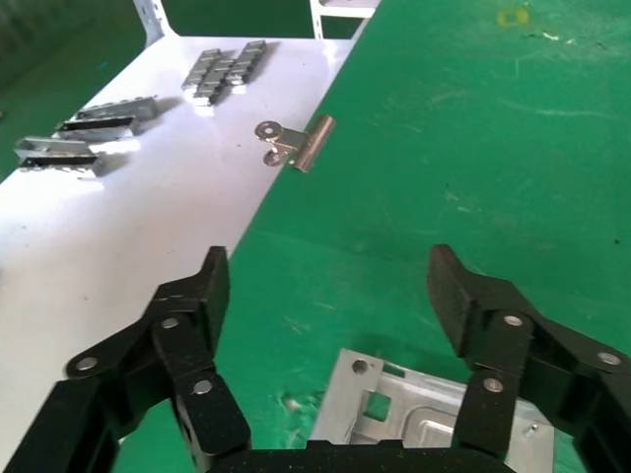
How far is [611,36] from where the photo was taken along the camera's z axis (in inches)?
17.61

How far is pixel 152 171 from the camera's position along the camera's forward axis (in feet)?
1.952

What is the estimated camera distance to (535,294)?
28.5 cm

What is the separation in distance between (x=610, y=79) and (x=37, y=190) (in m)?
0.694

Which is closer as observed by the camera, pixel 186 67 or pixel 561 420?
pixel 561 420

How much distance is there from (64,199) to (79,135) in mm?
135

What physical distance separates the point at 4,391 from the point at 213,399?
436 millimetres

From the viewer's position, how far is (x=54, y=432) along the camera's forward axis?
8.1 cm

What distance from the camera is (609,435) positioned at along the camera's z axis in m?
0.092

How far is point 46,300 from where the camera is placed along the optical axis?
46.4 cm

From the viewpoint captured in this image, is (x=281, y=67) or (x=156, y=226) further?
(x=281, y=67)

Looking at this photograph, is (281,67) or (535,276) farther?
(281,67)

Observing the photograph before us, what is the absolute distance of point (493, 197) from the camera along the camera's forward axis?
1.112 ft

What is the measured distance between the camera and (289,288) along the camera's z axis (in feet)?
1.015

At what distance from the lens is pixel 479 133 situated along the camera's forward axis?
0.385 metres

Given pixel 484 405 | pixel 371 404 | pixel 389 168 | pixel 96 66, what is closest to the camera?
pixel 484 405

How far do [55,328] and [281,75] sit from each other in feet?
1.663

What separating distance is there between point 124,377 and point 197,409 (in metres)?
0.027

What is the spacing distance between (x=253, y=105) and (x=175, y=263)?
0.306 metres

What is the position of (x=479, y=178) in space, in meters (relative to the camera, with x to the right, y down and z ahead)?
(0.132, -0.047, 0.352)

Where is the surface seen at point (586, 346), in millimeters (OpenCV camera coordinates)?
(67, 27, 108)

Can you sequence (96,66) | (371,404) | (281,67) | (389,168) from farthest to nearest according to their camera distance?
1. (96,66)
2. (281,67)
3. (389,168)
4. (371,404)

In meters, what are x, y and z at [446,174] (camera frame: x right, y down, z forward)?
(0.107, -0.051, 0.359)
